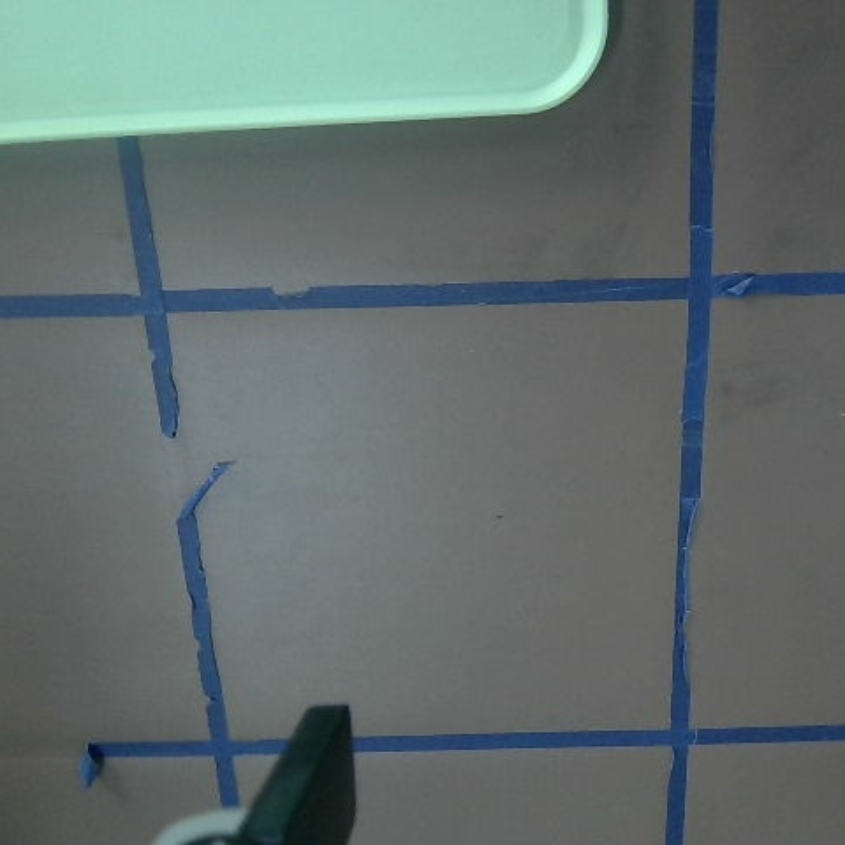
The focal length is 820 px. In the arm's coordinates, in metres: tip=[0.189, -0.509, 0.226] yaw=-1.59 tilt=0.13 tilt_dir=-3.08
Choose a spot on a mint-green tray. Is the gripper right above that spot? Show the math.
Mint-green tray: at (83, 69)
Going straight down, the gripper lands at: (558, 433)
Gap right in the picture ≈ -0.193 m
Gap up in the picture ≈ 0.163 m
Picture right, in the arm's axes = (cos(yaw), sin(yaw)) = (cos(-1.59), sin(-1.59)) = (-0.019, -1.000)
Picture up, in the arm's axes = (-sin(yaw), cos(yaw)) = (1.000, -0.019)
Move = gap right × picture right + gap up × picture up = -0.193 × (-0.019, -1.000) + 0.163 × (1.000, -0.019) = (0.167, 0.190) m
Target = tip + move = (0.189, -0.509) + (0.167, 0.190) = (0.356, -0.319) m
Length of the move = √(0.167² + 0.190²) = 0.253 m
Lined up (within 0.02 m)? 0.253 ≥ 0.02, so no
